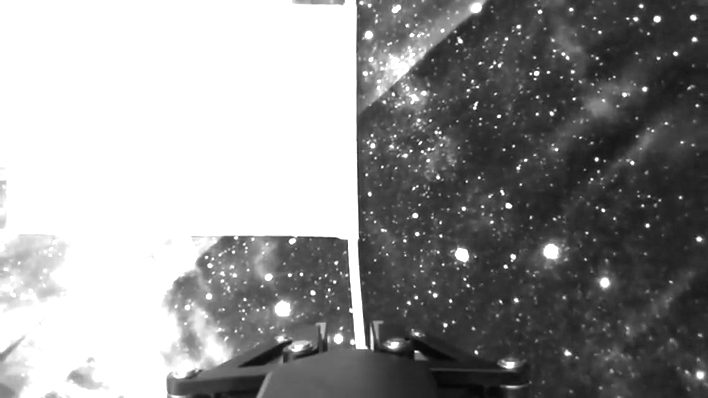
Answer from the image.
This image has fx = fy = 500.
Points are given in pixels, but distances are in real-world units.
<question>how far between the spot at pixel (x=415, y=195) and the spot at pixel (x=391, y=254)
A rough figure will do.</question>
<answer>4 centimetres</answer>
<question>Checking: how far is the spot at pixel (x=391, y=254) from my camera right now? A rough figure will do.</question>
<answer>30 centimetres</answer>
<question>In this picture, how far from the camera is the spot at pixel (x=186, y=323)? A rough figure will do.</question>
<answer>30 centimetres</answer>
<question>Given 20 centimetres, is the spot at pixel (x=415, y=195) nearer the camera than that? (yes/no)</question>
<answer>no</answer>
